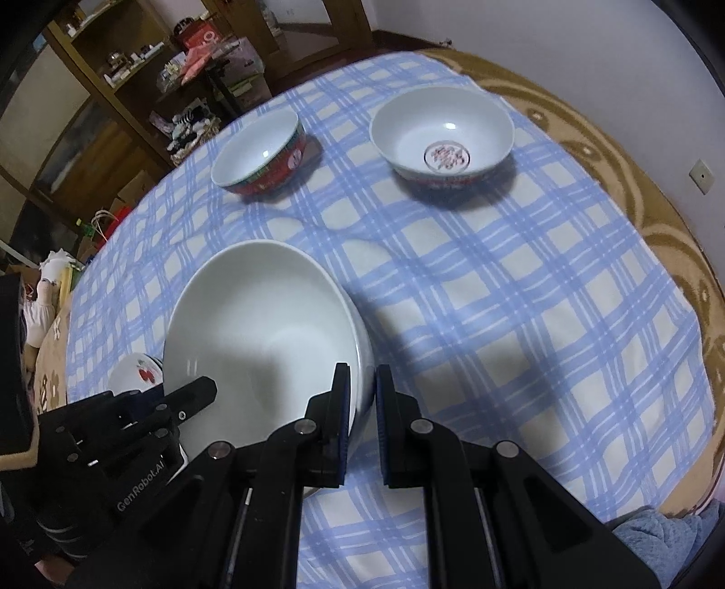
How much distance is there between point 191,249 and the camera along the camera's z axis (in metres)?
0.26

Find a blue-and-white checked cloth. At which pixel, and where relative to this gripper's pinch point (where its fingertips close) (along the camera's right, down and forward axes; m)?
(522, 318), offset (0.103, -0.025, 0.030)

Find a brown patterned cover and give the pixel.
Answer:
[658, 234]

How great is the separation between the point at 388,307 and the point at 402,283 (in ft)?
0.06

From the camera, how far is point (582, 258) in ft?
0.52

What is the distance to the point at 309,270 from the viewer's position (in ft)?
0.45

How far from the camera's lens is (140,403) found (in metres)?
0.12

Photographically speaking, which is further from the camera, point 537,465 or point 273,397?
point 273,397

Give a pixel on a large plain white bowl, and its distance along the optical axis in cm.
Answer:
[263,318], 17.1 cm

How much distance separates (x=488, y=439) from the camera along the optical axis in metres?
0.14

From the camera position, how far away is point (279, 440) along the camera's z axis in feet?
0.23

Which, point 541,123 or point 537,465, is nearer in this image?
point 537,465

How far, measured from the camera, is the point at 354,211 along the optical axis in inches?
8.90

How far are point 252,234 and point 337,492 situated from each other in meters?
0.22

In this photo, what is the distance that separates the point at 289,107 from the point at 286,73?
66.85 inches

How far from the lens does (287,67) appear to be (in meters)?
1.34

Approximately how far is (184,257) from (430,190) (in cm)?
26.2

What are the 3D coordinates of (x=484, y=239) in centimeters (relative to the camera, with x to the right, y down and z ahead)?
(9.0, -4.5, 18.9)

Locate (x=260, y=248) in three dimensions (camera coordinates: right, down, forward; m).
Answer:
(-0.054, -0.028, 0.140)

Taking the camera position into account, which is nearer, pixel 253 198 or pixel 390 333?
pixel 390 333
